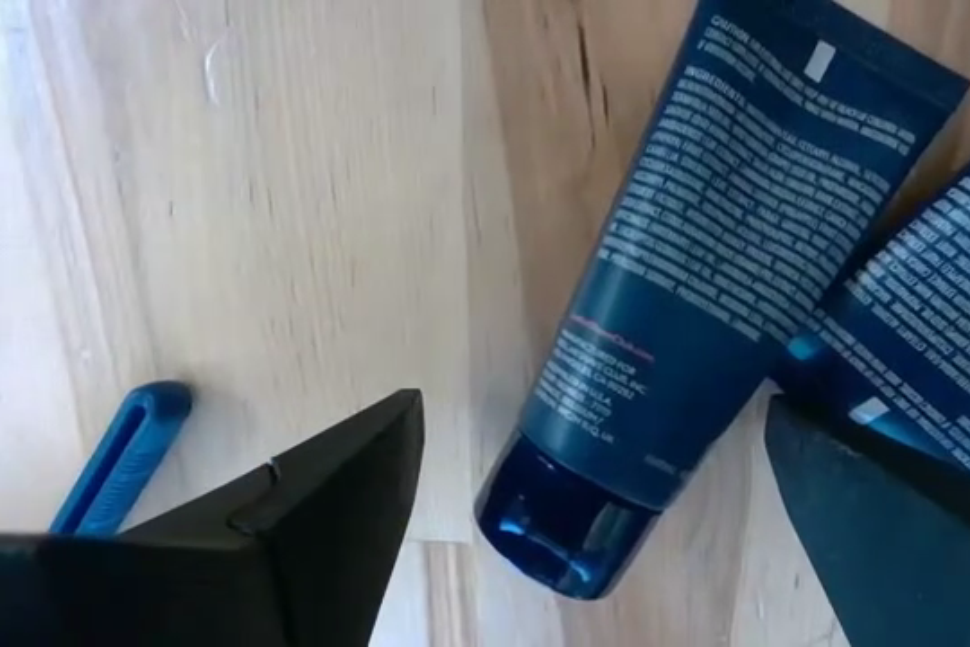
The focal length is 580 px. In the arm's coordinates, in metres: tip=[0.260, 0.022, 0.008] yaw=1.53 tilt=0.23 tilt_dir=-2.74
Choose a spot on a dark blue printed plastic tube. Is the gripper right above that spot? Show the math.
Dark blue printed plastic tube: pixel (802, 114)
Where the gripper would land: (598, 430)
Offset right in the image ≈ 0.033 m
Offset up in the image ≈ 0.054 m
Image right, in the arm's axes = (cos(yaw), sin(yaw)) = (cos(1.53), sin(1.53)) = (0.041, 0.999)
Image up, in the arm's axes = (-sin(yaw), cos(yaw)) = (-0.999, 0.041)
Move = offset right * image right + offset up * image up = 0.033 * (0.041, 0.999) + 0.054 * (-0.999, 0.041) = (-0.053, 0.035) m
Target = tip + move = (0.260, 0.022) + (-0.053, 0.035) = (0.207, 0.057) m
Length of the move = sqrt((-0.053)^2 + 0.035^2) = 0.064 m
Lined up (within 0.02 m)? 0.064 >= 0.02, so no
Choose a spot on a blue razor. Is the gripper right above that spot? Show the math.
Blue razor: pixel (155, 407)
Where the gripper would land: (598, 430)
Offset right in the image ≈ -0.090 m
Offset up in the image ≈ 0.002 m
Image right, in the arm's axes = (cos(yaw), sin(yaw)) = (cos(1.53), sin(1.53)) = (0.041, 0.999)
Image up, in the arm's axes = (-sin(yaw), cos(yaw)) = (-0.999, 0.041)
Move = offset right * image right + offset up * image up = -0.090 * (0.041, 0.999) + 0.002 * (-0.999, 0.041) = (-0.006, -0.090) m
Target = tip + move = (0.260, 0.022) + (-0.006, -0.090) = (0.254, -0.068) m
Length of the move = sqrt((-0.006)^2 + (-0.090)^2) = 0.090 m
Lined up (within 0.02 m)? 0.090 >= 0.02, so no
